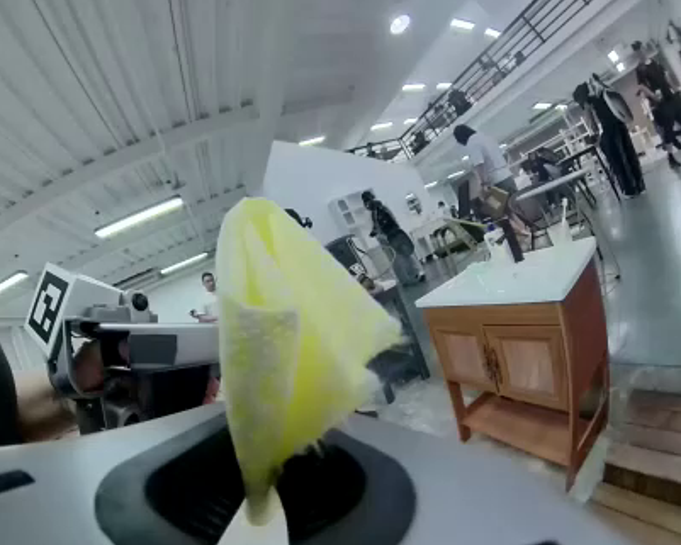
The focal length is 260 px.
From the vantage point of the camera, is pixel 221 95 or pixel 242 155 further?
pixel 242 155

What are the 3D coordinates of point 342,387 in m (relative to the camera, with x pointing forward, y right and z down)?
(0.084, 0.002, 0.039)

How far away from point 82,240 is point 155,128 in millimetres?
2245

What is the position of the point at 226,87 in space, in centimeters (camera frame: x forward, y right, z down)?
(185.1, -92.0, -169.2)

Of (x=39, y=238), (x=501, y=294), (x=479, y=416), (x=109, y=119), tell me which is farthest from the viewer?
(x=39, y=238)

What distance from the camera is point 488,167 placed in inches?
100.87

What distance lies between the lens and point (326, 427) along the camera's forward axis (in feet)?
0.264

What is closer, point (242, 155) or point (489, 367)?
point (489, 367)

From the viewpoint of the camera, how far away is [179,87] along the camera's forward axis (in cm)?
154.3

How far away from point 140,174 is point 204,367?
308.4 cm

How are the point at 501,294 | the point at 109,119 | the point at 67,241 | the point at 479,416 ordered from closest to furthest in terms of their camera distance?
the point at 501,294, the point at 479,416, the point at 109,119, the point at 67,241

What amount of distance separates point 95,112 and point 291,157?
3.337 metres

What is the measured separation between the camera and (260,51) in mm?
1664

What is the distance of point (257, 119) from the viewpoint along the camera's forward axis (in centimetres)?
230.0

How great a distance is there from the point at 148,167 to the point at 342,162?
353.0cm

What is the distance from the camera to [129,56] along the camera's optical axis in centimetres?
103.3

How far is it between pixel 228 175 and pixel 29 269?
3391 mm

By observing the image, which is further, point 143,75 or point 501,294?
point 143,75

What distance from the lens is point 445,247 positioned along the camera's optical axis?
8.473ft

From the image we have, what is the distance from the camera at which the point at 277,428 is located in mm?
74

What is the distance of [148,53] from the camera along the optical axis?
110.8 cm

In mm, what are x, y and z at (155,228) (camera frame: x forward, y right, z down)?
(3270, -2834, -717)

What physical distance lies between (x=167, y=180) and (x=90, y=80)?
1685 mm
